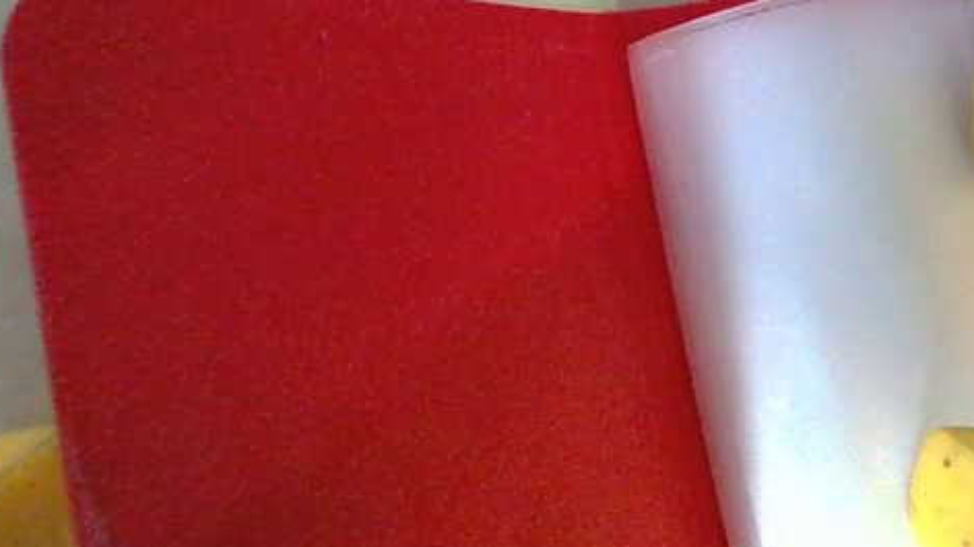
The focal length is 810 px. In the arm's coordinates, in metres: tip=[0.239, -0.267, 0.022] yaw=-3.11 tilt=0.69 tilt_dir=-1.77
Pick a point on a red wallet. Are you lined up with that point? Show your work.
Red wallet: at (353, 290)
Going straight down, the gripper lands at: (495, 408)
Error right in the image ≈ -0.018 m
Error up in the image ≈ 0.015 m
Image right, in the arm's axes = (cos(yaw), sin(yaw)) = (cos(-3.11), sin(-3.11)) = (-1.000, -0.032)
Image up, in the arm's axes = (-sin(yaw), cos(yaw)) = (0.032, -1.000)
Move = error right × image right + error up × image up = -0.018 × (-1.000, -0.032) + 0.015 × (0.032, -1.000) = (0.018, -0.014) m
Target = tip + move = (0.239, -0.267) + (0.018, -0.014) = (0.257, -0.281) m
Distance to move = √(0.018² + (-0.014)²) = 0.023 m
Lined up (within 0.02 m)? 0.023 ≥ 0.02, so no
